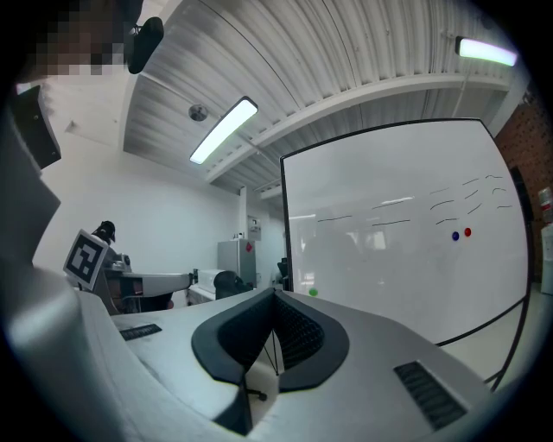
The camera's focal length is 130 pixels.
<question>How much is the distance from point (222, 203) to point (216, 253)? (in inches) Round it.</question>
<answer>Point (222, 203) and point (216, 253) sit about 46 in from each other.</answer>
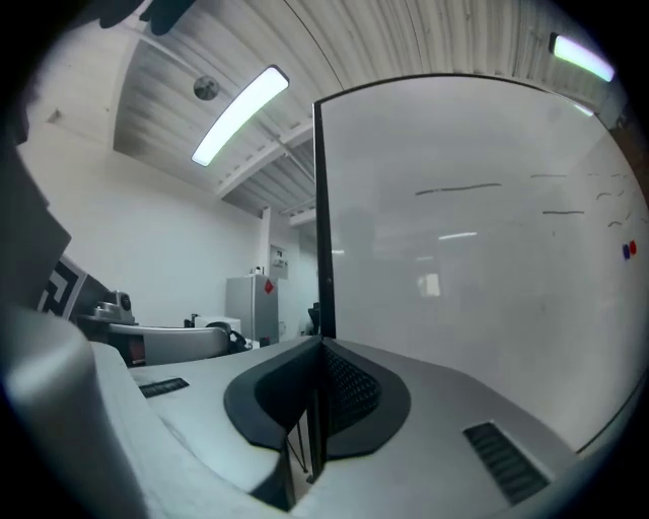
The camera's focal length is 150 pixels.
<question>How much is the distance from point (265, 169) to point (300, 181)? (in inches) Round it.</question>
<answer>Point (265, 169) and point (300, 181) sit about 24 in from each other.</answer>
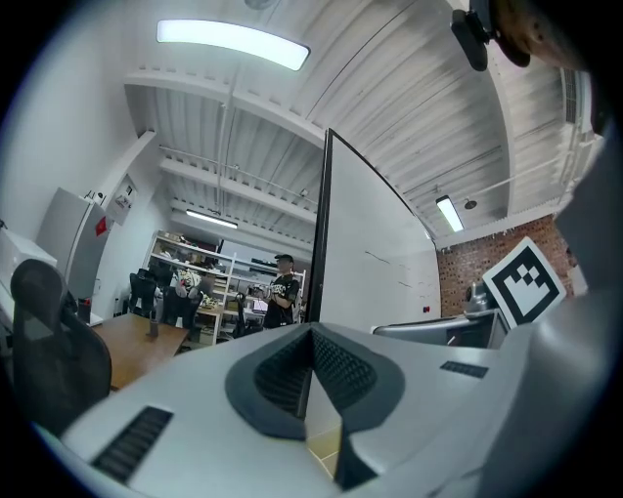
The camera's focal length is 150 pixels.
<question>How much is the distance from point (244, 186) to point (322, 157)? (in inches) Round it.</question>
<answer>Point (244, 186) and point (322, 157) sit about 62 in from each other.</answer>
